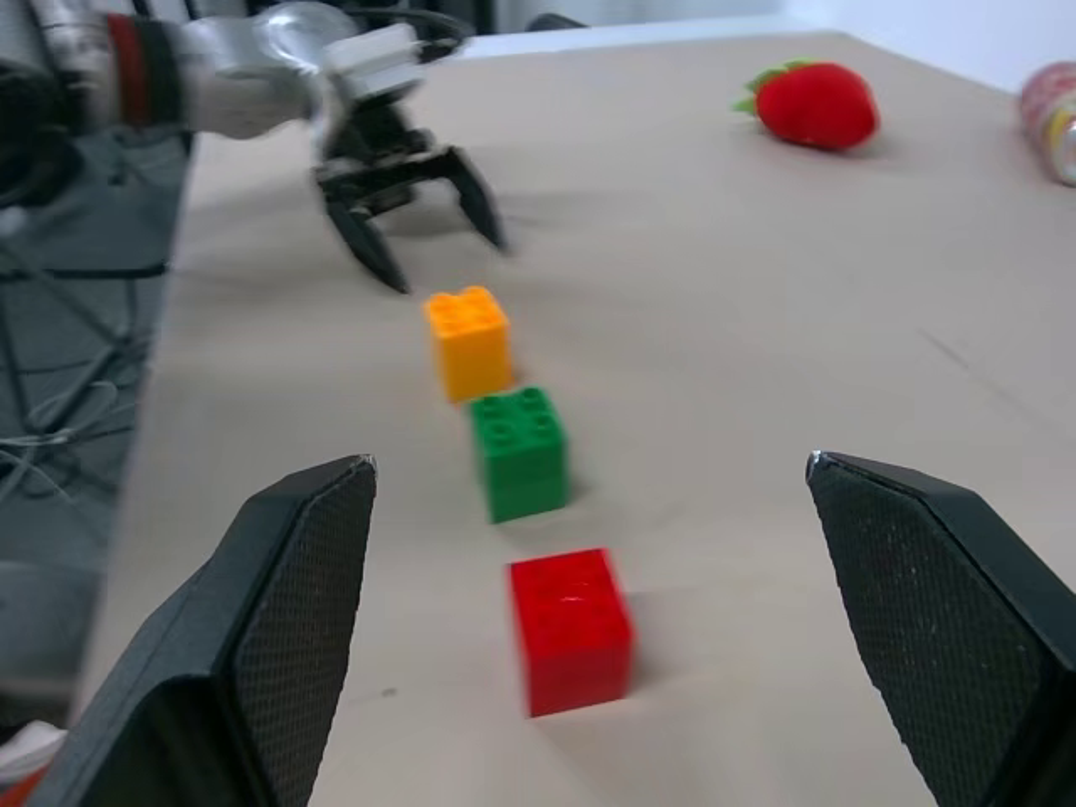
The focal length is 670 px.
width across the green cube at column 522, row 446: 1.2 inches
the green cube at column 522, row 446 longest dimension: 1.8 inches
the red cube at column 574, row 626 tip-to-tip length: 1.7 inches
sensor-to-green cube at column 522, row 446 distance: 9.1 inches
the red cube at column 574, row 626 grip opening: 1.2 inches
